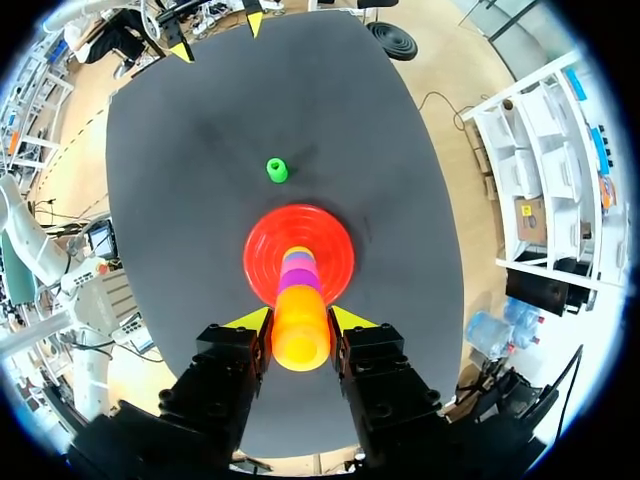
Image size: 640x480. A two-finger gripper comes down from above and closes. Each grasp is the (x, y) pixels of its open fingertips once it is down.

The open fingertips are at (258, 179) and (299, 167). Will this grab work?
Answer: Yes

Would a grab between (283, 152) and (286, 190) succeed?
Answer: Yes

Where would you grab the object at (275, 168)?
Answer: [[264, 179], [293, 166]]

